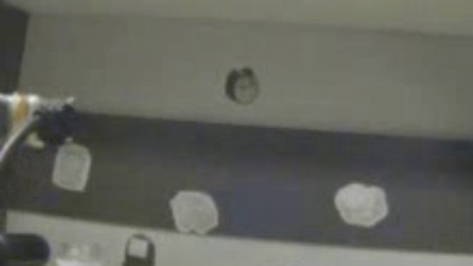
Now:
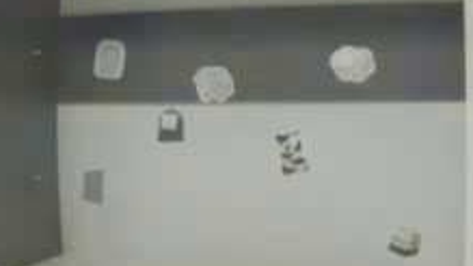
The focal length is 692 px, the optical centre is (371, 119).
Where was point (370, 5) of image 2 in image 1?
[385, 136]
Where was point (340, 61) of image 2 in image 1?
[347, 200]
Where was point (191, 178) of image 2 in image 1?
out of view
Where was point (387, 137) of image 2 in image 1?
out of view
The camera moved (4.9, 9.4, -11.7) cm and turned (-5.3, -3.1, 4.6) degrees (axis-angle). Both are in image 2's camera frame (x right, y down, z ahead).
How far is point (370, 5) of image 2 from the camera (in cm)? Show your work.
Same point in image 1: (385, 136)
Lens distortion: too large to triangulate
Depth by eye ≈ 74.1 cm
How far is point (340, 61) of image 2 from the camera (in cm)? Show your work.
Same point in image 1: (347, 200)
Lens distortion: too large to triangulate
Depth by eye ≈ 74.9 cm
